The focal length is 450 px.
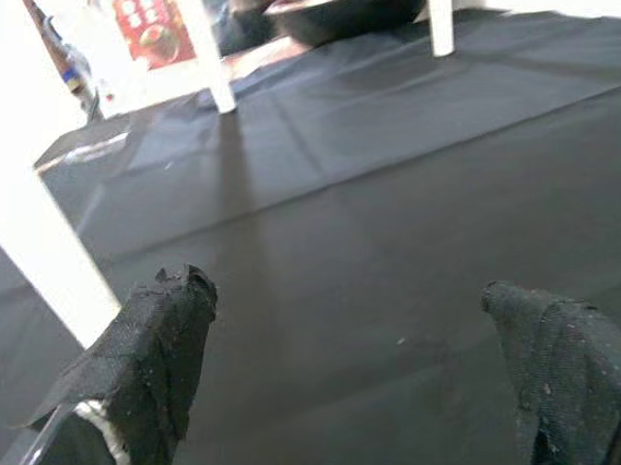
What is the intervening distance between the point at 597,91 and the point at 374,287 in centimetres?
29.4

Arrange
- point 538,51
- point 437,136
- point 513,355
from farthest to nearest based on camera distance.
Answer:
point 538,51 > point 437,136 > point 513,355

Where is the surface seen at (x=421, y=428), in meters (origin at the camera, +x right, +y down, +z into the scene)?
(0.041, 0.073, 0.163)

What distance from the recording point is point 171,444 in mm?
77

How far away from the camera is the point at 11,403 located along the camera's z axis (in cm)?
22.9

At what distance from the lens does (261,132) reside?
1.594 ft

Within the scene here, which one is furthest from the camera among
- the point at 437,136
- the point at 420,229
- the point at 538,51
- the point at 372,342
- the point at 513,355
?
the point at 538,51

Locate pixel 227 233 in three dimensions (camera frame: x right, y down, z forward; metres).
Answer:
(-0.059, 0.000, 0.323)

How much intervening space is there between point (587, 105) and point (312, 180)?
0.767 ft

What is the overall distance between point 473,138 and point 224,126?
0.30 metres

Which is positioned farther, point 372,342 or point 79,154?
point 79,154

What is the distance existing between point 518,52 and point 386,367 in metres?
0.45

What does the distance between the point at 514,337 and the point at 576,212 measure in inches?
7.58

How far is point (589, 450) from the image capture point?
6.5 centimetres

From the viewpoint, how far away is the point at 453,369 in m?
0.18

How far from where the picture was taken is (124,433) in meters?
0.06

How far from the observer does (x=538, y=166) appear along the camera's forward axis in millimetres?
297

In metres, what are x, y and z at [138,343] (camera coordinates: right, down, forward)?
(-0.026, 0.017, 0.069)

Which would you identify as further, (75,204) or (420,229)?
(75,204)

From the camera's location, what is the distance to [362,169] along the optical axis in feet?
1.17

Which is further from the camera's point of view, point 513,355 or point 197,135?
point 197,135

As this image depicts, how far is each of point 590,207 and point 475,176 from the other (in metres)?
0.08

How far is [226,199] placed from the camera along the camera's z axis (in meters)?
0.37
